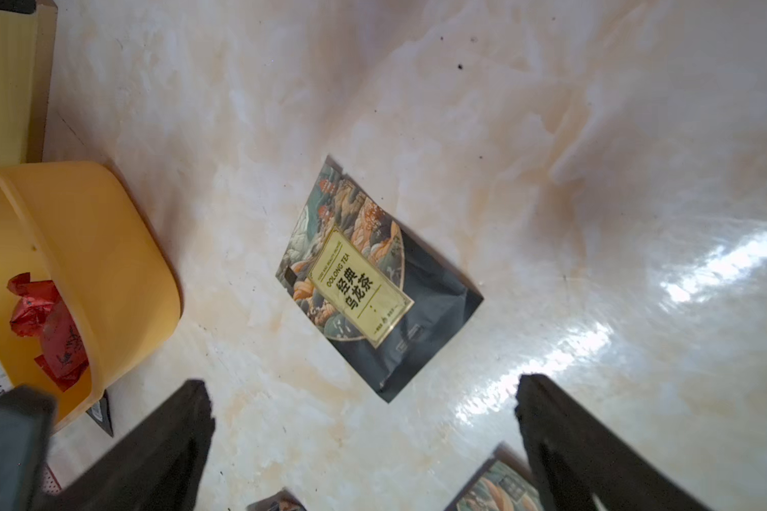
Q1. The shallow yellow plastic storage box at (52,220) would end up on which side, right or left, if the picture were turned through 360°?
A1. left

Q2. Would the right arm have the shorter reach to the shallow yellow plastic storage box at (52,220), if arms stood at the photo's left and right edges?
A2. no

